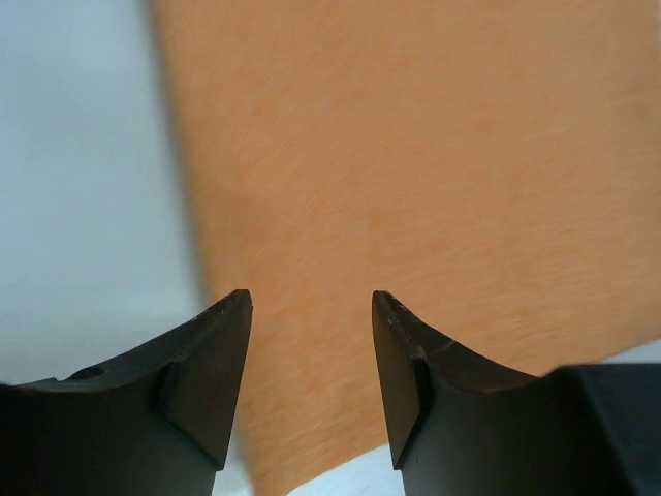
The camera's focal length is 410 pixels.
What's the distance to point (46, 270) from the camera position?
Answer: Point (46, 270) sits about 19.6 cm away.
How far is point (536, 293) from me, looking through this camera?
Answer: I'd estimate 30.5 cm.
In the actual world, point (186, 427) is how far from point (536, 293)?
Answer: I'd say 29.0 cm.
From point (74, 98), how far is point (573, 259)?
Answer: It comes to 36.2 cm.
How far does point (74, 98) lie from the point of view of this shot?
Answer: 20.8 cm, roughly.
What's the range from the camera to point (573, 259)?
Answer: 32.8 cm from the camera.
